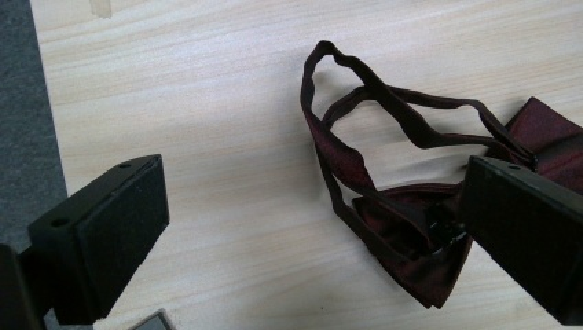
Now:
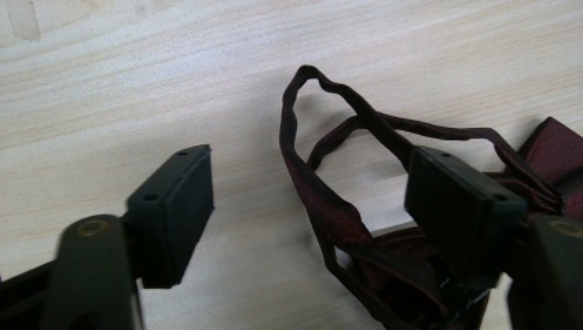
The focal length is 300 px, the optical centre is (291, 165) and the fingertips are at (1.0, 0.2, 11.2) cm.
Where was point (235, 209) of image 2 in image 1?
[258, 162]
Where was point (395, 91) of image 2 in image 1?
[398, 70]
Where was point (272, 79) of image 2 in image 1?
[295, 56]
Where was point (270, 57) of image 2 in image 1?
[294, 37]
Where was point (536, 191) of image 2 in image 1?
[514, 152]
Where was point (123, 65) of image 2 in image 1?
[174, 39]
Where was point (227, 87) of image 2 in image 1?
[257, 61]
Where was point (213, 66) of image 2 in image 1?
[247, 44]
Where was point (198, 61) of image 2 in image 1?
[235, 39]
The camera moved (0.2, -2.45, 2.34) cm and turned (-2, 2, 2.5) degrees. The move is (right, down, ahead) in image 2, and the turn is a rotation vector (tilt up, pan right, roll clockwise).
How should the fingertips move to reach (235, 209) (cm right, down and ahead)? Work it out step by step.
Same point in image 1: (258, 162)
Lens distortion: small
Without the rotation = (258, 162) rotated by (2, -2, -2.5) degrees = (247, 153)
Disparity in y = 153 − 209 = -56 px
Pixels from centre = 153 − 165 = -12 px
Depth = (focal length × move down − pixels from centre × move ahead) / disparity = (300 × (-2.45) − (-12) × 2.34) / (-56) = (-735 − (-28.08)) / (-56) = -706.92 / (-56) = 12.6 cm
Right of the camera = (x − centre x) × depth / focal length = (235 − 291) × 12.6 / 300 = -2.4 cm
Down from the camera = (y − centre y) × depth / focal length = (209 − 165) × 12.6 / 300 = 1.8 cm
Offset = (right, down, depth) − fingertips = (-2.4, 1.8, 12.6) − (1.0, 0.2, 11.2) = (-3.4, 1.6, 1.4) cm
Would closing now pinch that exact spot? no
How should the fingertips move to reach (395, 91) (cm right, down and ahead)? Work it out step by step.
Same point in image 1: (398, 70)
Lens distortion: small
Without the rotation = (398, 70) rotated by (2, -2, -2.5) degrees = (383, 55)
Disparity in y = 55 − 91 = -36 px
Pixels from centre = 55 − 165 = -110 px
Depth = (focal length × move down − pixels from centre × move ahead) / disparity = (300 × (-2.45) − (-110) × 2.34) / (-36) = (-735 − (-257.4)) / (-36) = -477.6 / (-36) = 13.3 cm
Right of the camera = (x − centre x) × depth / focal length = (395 − 291) × 13.3 / 300 = 4.6 cm
Down from the camera = (y − centre y) × depth / focal length = (91 − 165) × 13.3 / 300 = -3.3 cm
Offset = (right, down, depth) − fingertips = (4.6, -3.3, 13.3) − (1.0, 0.2, 11.2) = (3.6, -3.5, 2.1) cm
Would closing now pinch that exact spot? no
